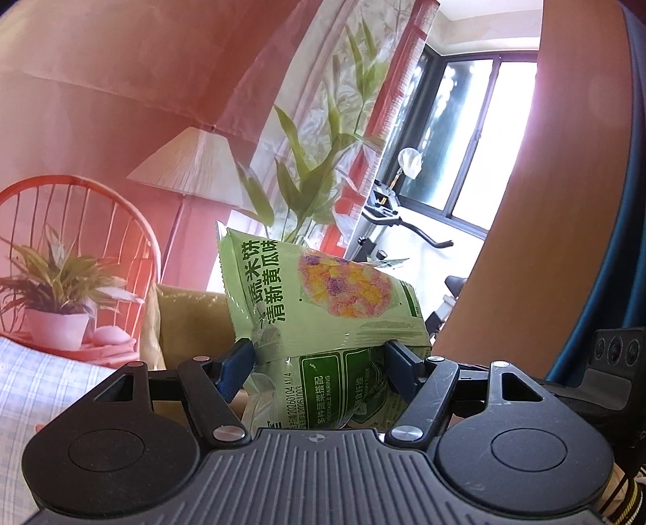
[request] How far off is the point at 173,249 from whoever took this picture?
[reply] ~0.523 m
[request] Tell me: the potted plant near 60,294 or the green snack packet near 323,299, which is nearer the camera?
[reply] the green snack packet
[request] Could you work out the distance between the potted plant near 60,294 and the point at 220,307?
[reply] ~0.322 m
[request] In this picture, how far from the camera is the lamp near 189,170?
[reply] ~0.475 m
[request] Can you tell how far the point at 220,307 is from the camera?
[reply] ~0.395 m
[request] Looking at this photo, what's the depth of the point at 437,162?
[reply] ~1.764 m
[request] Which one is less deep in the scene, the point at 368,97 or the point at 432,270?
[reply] the point at 368,97
